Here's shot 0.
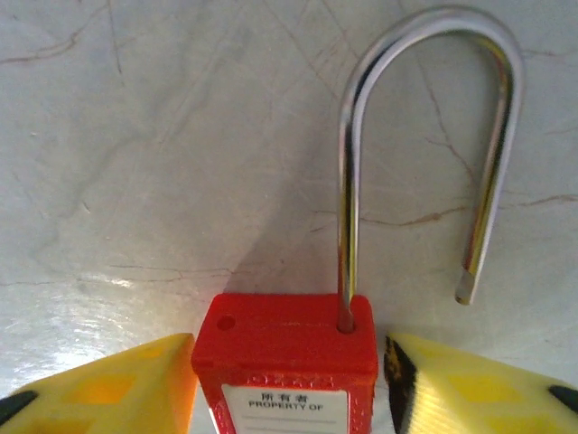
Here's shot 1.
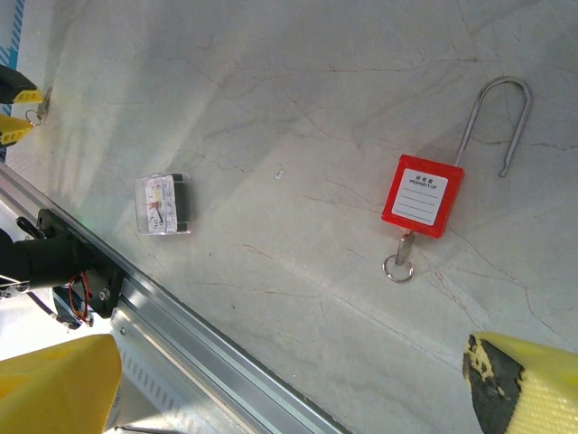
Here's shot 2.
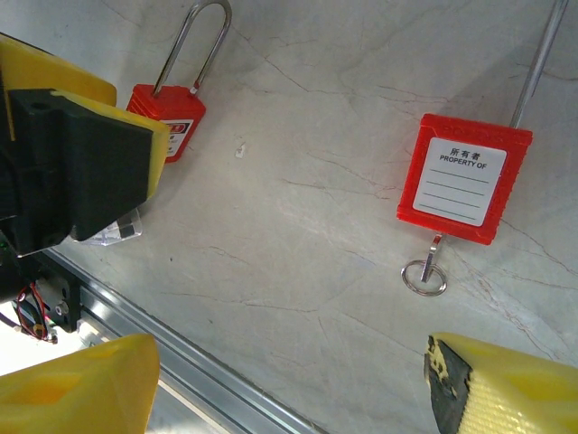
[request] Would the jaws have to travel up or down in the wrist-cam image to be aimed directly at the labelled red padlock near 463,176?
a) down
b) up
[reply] b) up
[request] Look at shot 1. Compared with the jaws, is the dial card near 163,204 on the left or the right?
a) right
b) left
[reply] b) left
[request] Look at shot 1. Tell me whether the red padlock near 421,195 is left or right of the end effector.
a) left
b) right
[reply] b) right
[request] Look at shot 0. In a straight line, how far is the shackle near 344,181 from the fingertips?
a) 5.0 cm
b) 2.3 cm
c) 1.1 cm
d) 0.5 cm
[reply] a) 5.0 cm
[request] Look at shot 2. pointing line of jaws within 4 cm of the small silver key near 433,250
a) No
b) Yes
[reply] a) No
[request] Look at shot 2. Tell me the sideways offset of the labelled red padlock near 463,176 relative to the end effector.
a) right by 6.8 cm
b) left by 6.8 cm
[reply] a) right by 6.8 cm
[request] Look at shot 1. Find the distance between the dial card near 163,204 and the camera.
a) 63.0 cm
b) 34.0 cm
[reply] b) 34.0 cm
